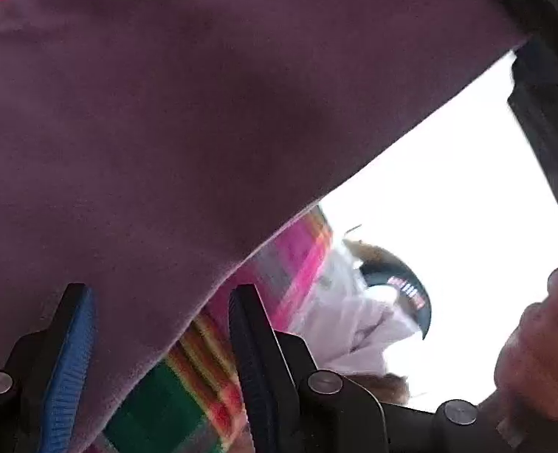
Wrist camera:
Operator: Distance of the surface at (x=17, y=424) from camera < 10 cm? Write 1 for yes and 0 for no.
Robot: 1
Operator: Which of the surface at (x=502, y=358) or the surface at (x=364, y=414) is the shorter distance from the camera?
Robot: the surface at (x=364, y=414)
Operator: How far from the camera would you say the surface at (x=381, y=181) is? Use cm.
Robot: 149.1 cm
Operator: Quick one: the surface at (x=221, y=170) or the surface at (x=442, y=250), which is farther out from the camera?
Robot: the surface at (x=442, y=250)
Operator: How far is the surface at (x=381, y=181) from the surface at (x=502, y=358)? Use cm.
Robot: 135.3 cm
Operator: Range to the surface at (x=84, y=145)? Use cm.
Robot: 13.9 cm
